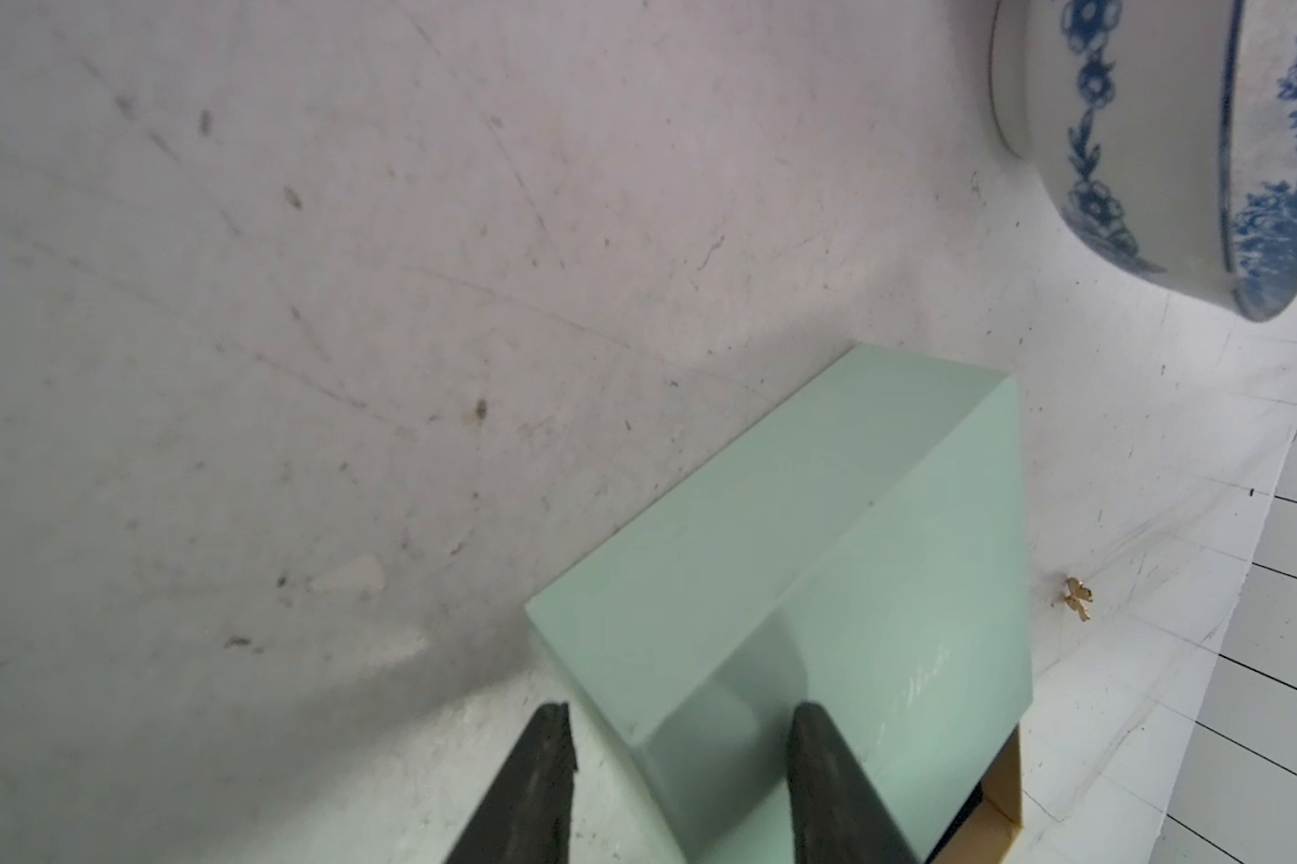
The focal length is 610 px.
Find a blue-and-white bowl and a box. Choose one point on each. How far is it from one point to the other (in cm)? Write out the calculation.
Blue-and-white bowl: at (1178, 73), depth ≈ 9.8 cm
Box: at (800, 515), depth ≈ 9.8 cm
Offset in the image plane ≈ 9.0 cm
Depth offset = 9.8 - 9.8 = 0.0 cm
Distance = √(offset in the image plane² + depth offset²) = √(9.0² + 0.0²) = 9.0 cm
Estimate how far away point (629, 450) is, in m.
0.108
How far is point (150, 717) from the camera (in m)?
0.075
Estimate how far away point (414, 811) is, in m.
0.099
